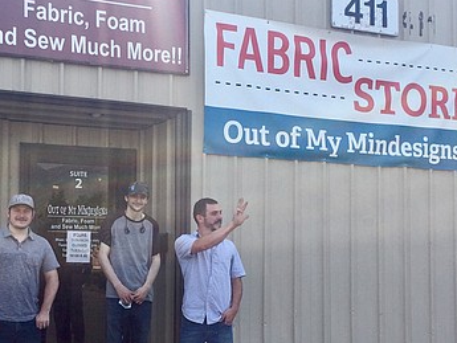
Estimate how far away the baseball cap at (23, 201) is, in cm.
543.0
